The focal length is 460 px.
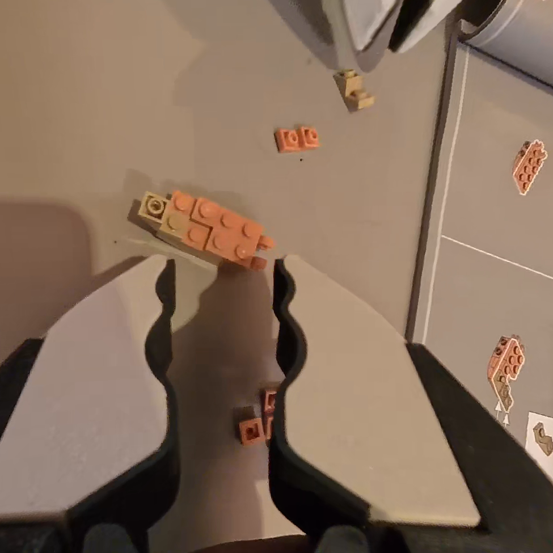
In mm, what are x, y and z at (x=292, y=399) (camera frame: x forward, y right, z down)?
(81, 2, 22)

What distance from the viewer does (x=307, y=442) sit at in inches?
2.89

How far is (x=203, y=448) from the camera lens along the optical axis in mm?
149

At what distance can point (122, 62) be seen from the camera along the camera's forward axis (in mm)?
160

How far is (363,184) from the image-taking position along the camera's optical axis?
19.2 cm

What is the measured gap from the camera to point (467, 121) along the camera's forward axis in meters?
0.215

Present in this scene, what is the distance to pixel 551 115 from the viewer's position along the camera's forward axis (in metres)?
0.236

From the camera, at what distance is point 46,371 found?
0.263ft

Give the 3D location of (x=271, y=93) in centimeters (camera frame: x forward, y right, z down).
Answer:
(18.2, -0.4, -7.1)

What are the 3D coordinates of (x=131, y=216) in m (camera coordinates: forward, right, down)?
(0.152, -0.050, -0.020)

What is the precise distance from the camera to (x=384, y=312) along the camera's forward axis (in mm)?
186

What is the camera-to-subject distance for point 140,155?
0.514 ft
